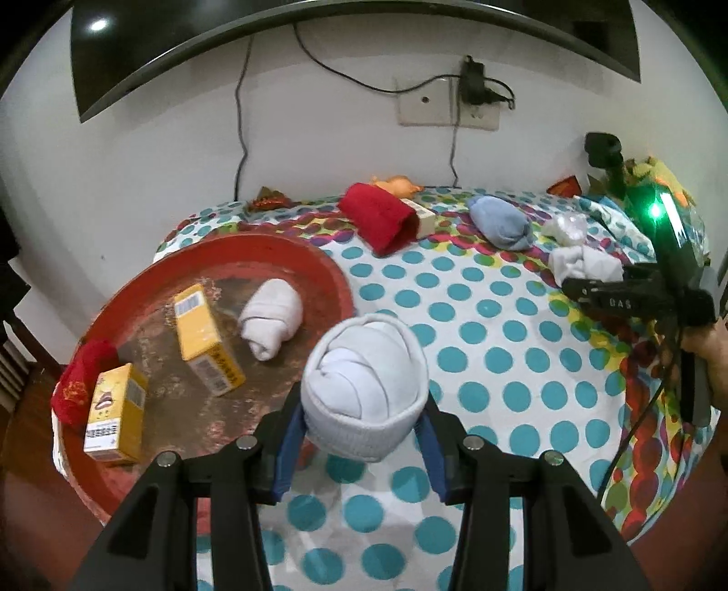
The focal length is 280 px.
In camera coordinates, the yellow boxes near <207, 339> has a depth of 17.1 cm.
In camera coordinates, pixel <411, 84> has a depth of 30.8 cm.
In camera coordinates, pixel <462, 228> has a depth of 33.6 cm.
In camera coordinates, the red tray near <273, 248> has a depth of 29.7 cm.
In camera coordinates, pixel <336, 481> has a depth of 14.9 cm.
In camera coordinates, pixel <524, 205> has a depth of 38.5 cm.
